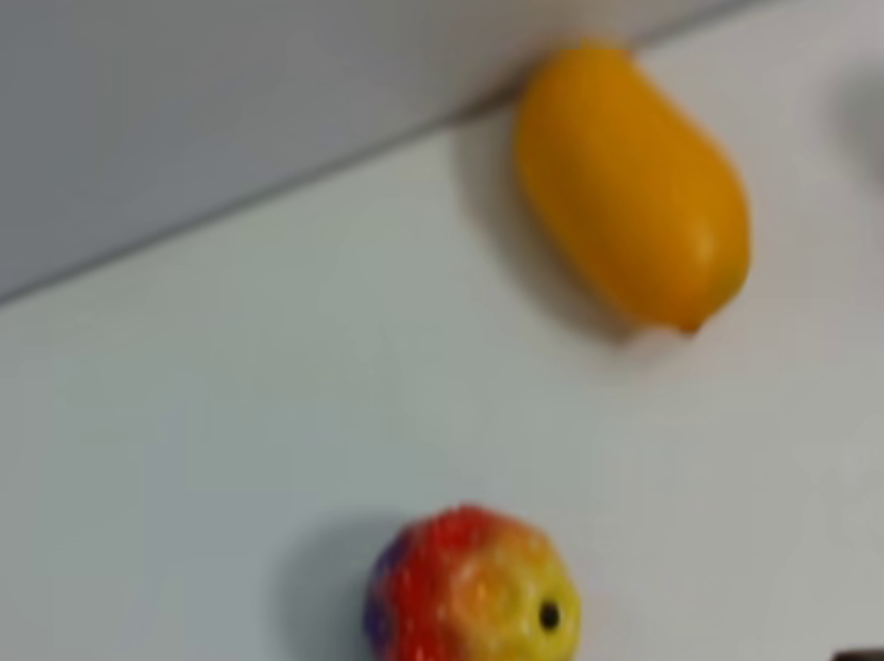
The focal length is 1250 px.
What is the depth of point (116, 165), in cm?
41.1
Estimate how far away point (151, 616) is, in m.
0.405
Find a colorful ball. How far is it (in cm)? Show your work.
Location: (470, 614)
Edge pixels: (373, 647), (573, 580)
Span in pixels = √((573 - 373)² + (647 - 580)²) = 211 px
True span ≈ 6.5 cm
Depth = focal length · true span / span in pixels = 1250 · 6.5 / 211 = 38.5 cm
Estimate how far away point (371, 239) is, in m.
0.479
